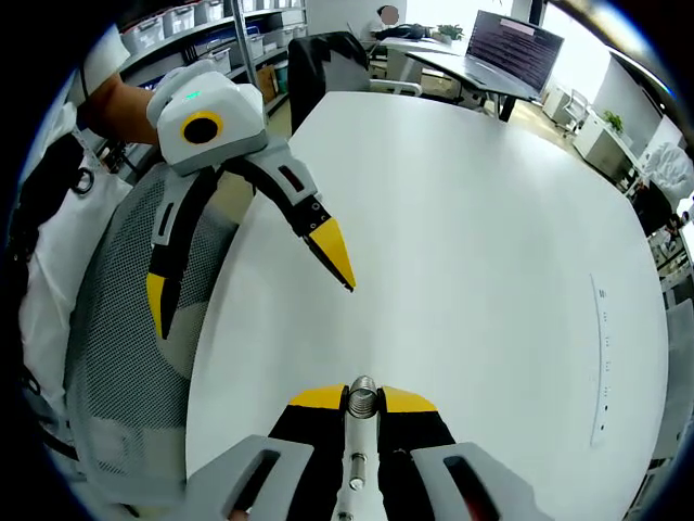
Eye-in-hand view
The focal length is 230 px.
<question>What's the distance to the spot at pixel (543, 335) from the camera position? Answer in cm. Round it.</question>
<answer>21 centimeters</answer>
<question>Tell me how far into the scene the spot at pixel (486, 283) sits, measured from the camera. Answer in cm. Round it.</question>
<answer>24 centimeters</answer>
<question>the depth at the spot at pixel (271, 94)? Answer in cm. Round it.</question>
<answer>146 centimeters</answer>
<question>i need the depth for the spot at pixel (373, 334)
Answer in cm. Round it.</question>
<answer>22 centimeters</answer>
